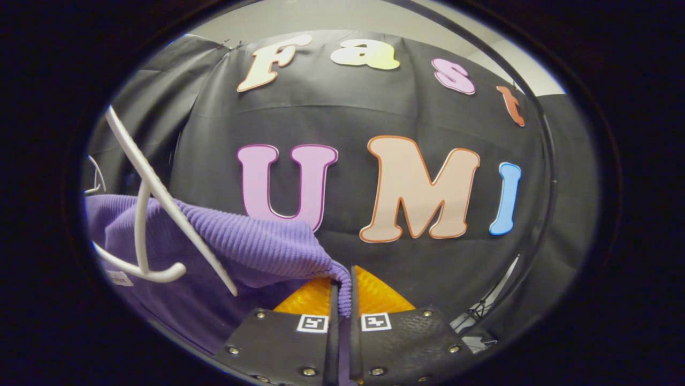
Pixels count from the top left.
> i need the depth for pixel <236, 193>
Use a full sentence.
The z-distance from the camera to pixel <236, 193> is 18.2 inches.
> From this vantage point, how far off is pixel <317, 80>? Use a full sentence.
The estimated depth of pixel <317, 80> from the camera is 16.4 inches.
> Determine whether pixel <412, 269> is positioned at a distance of less than 10 inches from the camera. Reply YES or NO.
NO
> How far from pixel <428, 92> is pixel <317, 80>? Use a full sentence.
Pixel <317, 80> and pixel <428, 92> are 14.4 inches apart.
> Could you estimate how far pixel <395, 133> is from the camera? Use a full sentence.
Pixel <395, 133> is at a depth of 16.2 inches.
